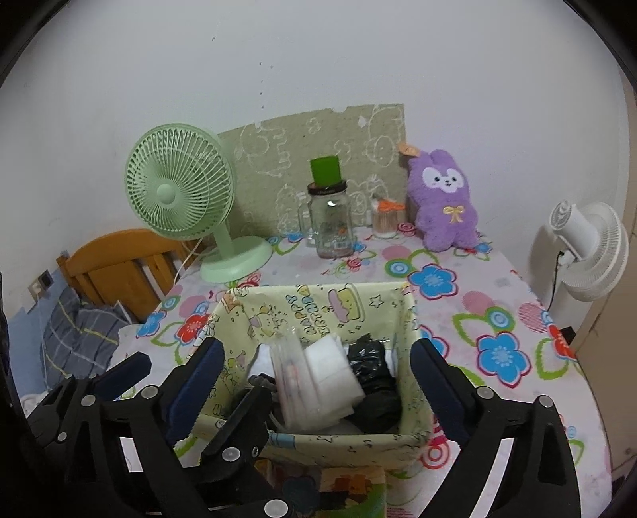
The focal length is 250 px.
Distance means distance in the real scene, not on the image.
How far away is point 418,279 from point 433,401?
1.045ft

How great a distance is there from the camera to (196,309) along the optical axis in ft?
1.344

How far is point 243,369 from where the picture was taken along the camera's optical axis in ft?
0.855

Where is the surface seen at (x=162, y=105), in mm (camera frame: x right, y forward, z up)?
(-390, 419, 423)

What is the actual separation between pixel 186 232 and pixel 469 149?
63.1cm

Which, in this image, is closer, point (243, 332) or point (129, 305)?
point (243, 332)

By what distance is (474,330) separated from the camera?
10.49 inches

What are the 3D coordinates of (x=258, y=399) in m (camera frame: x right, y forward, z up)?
(-0.027, 0.101, -0.059)

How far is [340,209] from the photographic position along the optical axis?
419 millimetres

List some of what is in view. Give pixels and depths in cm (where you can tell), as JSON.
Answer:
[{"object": "green tissue pack", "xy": [354, 494]}, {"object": "white fan", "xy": [585, 251]}, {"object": "pale yellow cartoon-print fabric bin", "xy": [235, 319], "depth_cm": 25.9}, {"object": "white pack", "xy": [331, 367], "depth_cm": 22.0}]

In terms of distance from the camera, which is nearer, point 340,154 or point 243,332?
point 243,332

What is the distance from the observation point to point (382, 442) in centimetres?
11.1

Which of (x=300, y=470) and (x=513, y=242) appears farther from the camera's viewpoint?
(x=513, y=242)

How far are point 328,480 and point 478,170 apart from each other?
65.1 centimetres

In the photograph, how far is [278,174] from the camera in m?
0.529

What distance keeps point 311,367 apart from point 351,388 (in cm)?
4.6

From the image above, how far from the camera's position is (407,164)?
48.7cm

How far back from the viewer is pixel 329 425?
0.192 m
